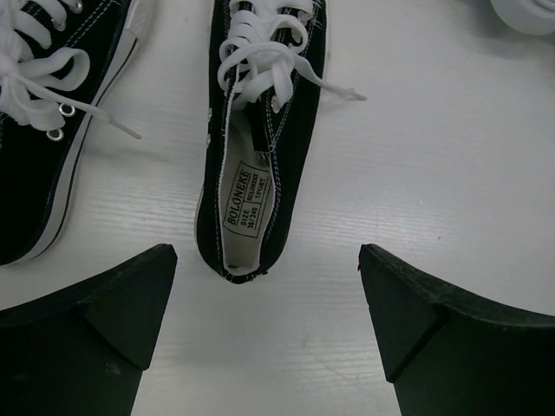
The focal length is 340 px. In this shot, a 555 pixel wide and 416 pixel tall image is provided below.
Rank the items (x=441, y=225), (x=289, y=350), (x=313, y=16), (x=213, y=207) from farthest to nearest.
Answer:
(x=441, y=225), (x=289, y=350), (x=313, y=16), (x=213, y=207)

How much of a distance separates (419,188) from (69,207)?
0.264 metres

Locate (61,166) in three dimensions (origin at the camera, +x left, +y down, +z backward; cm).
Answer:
(13.8, -2.9, -21.2)

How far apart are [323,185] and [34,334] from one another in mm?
220

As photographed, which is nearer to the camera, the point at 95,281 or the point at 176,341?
the point at 95,281

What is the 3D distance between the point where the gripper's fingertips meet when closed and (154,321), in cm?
5.3

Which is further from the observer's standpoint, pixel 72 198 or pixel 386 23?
pixel 386 23

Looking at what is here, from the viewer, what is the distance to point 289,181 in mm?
218

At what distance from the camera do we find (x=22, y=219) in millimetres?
197

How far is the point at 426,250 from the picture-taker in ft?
0.895

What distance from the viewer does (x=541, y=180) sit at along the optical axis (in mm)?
296

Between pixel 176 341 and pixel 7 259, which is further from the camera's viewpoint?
pixel 176 341

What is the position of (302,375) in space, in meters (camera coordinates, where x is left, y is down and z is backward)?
(-0.016, 0.120, -0.249)

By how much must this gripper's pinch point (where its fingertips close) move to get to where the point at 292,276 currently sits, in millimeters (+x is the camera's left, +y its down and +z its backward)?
(-15, 32, -105)

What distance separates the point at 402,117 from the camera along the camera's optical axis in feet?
0.919

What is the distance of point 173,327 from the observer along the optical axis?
0.779ft

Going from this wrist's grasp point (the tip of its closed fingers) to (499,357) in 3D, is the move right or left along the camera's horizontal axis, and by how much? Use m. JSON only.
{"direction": "right", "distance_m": 0.043}

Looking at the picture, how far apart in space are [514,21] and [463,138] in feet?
0.300

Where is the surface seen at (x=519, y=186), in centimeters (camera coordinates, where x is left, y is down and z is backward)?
(-20.8, -2.3, -29.2)

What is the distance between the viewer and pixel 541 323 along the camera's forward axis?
0.198 ft

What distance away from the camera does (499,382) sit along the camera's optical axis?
0.198 ft

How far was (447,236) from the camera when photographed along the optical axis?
10.91 inches

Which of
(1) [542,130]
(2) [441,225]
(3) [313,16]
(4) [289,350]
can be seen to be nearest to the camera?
(3) [313,16]

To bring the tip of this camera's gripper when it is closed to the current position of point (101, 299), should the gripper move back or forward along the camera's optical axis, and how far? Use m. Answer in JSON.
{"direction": "back", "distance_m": 0.060}

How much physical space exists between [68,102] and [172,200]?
96mm

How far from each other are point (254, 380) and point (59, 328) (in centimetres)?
19.7
